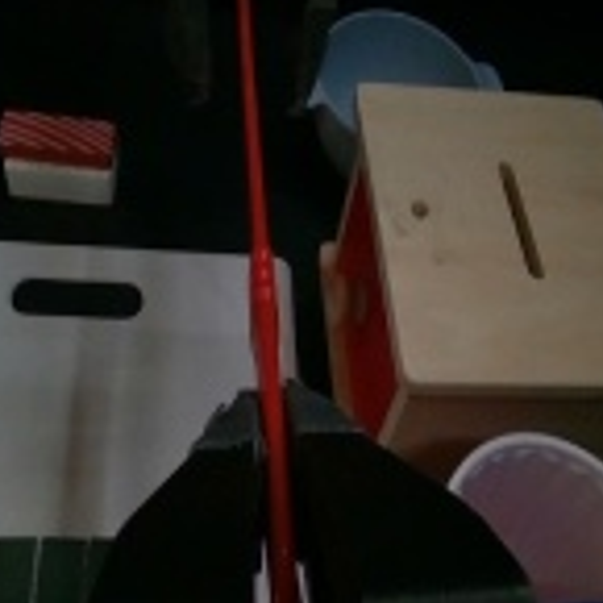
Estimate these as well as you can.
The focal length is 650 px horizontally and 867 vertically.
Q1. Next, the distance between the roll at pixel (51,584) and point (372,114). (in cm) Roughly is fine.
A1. About 23 cm

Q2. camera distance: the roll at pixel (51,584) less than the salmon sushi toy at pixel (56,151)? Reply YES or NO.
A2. YES

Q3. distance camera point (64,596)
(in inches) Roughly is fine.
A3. About 11 in

